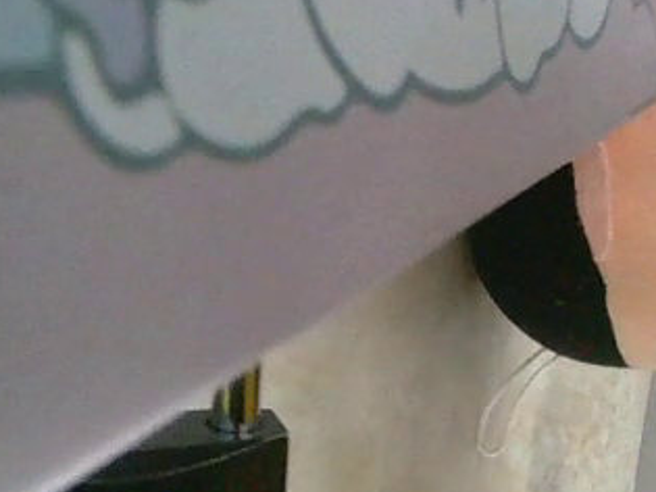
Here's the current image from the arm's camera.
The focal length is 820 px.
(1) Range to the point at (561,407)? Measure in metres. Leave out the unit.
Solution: 0.373
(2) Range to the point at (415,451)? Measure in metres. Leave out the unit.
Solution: 0.237
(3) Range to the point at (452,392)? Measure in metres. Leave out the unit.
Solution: 0.257
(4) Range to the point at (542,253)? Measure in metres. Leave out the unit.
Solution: 0.213
